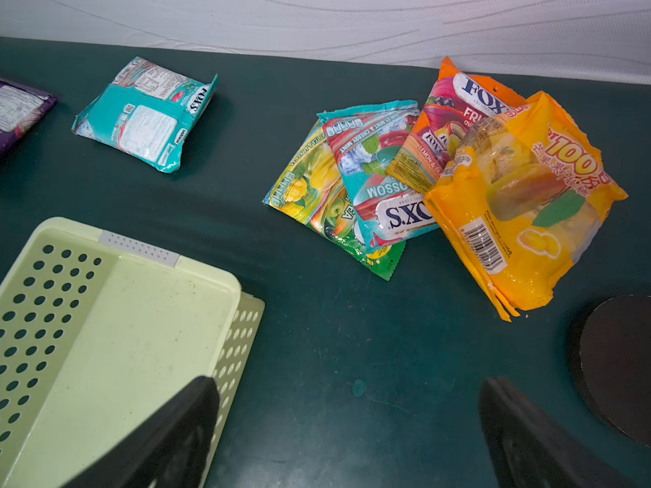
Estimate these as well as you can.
Prompt: How far back from the lens is the point at (54, 66), in inches? Roughly is fine. Answer in JSON.
Response: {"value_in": 18}

Prompt: Which lies at the greater depth: the point at (471, 84) or the point at (566, 120)? Answer in JSON.
Response: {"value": "point at (471, 84)"}

Prompt: The point at (627, 439) or the point at (515, 16), farther from camera? Answer in JSON.
Response: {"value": "point at (515, 16)"}

